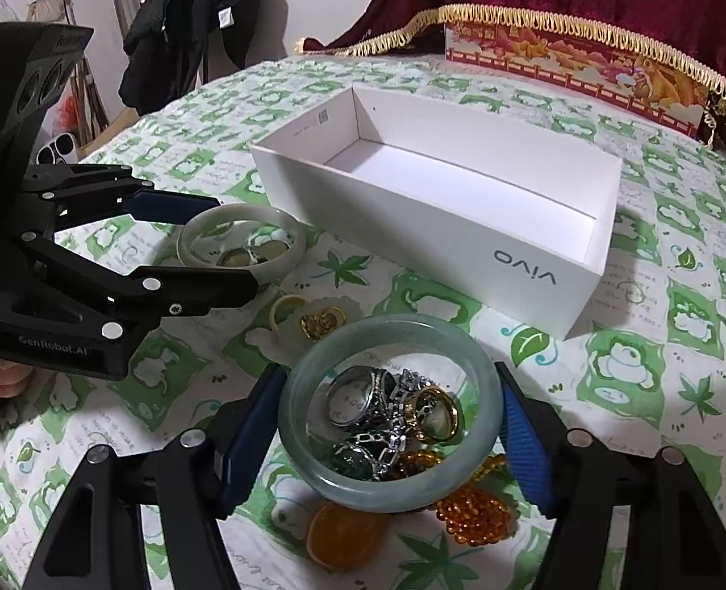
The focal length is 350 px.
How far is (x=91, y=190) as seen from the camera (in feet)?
0.431

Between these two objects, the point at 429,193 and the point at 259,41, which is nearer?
the point at 429,193

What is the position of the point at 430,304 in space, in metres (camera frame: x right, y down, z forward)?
(0.030, 0.004, 0.154)

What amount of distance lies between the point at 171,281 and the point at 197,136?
0.264m

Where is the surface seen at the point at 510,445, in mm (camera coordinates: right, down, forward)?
(42, 44, 88)

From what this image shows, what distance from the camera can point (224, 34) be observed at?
771 mm

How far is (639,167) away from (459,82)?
0.714 ft

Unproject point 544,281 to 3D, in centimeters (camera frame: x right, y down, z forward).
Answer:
(6.8, -0.5, 11.8)

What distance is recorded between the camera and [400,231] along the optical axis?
0.152 metres

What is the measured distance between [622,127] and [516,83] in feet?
0.434

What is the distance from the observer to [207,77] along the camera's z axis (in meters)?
0.833

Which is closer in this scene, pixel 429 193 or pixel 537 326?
pixel 537 326

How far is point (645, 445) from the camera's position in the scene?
3.71 inches

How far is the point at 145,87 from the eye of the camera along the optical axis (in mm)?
771

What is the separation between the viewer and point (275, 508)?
0.340 feet

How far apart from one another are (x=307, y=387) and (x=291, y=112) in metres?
0.291

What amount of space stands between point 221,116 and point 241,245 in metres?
0.243

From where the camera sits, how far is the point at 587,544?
4.0cm

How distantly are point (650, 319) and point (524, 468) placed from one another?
0.115m

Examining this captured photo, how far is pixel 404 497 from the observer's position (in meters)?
0.082

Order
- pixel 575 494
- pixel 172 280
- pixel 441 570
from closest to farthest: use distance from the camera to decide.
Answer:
pixel 575 494, pixel 441 570, pixel 172 280

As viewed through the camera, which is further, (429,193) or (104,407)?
(429,193)

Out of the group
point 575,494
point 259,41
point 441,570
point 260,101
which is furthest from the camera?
point 259,41
